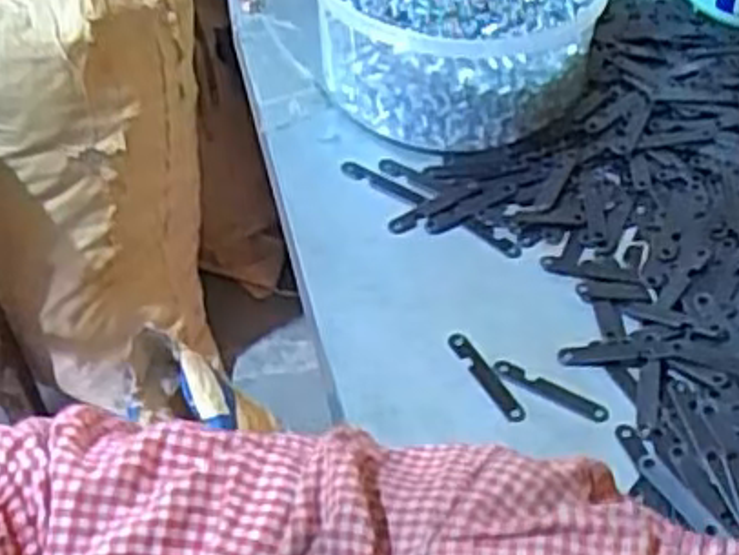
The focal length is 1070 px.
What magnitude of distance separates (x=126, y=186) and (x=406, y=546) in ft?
3.427

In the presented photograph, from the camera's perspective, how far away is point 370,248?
19.80 inches

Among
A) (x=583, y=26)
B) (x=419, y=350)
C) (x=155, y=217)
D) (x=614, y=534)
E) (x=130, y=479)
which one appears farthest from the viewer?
(x=155, y=217)

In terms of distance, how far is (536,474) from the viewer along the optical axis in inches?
12.33

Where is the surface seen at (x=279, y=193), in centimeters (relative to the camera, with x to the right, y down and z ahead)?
(-4.3, -4.0, 53.7)

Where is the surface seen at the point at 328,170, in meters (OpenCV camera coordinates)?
(-0.019, -0.052, 0.544)

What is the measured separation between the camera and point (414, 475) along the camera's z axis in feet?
1.102

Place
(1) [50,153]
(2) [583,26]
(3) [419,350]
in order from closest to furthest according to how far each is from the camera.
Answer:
(3) [419,350], (2) [583,26], (1) [50,153]

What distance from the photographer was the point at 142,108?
1.250 metres

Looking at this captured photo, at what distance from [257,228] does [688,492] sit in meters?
1.309

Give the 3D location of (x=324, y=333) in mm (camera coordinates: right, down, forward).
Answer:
(-19, 25, 466)

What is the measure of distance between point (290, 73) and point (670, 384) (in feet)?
0.925

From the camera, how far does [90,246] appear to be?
4.276ft

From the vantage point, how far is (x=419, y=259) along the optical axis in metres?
0.500

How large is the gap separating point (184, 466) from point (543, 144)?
0.957 ft

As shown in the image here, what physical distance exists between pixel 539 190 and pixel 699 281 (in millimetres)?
98

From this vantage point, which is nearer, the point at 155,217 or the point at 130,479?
the point at 130,479

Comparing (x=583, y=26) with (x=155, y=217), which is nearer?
(x=583, y=26)

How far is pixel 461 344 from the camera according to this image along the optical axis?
453 millimetres

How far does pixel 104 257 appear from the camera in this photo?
1322 mm

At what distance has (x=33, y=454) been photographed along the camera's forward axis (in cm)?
33.5

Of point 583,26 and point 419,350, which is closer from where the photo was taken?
point 419,350

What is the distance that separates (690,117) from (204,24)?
42.48 inches
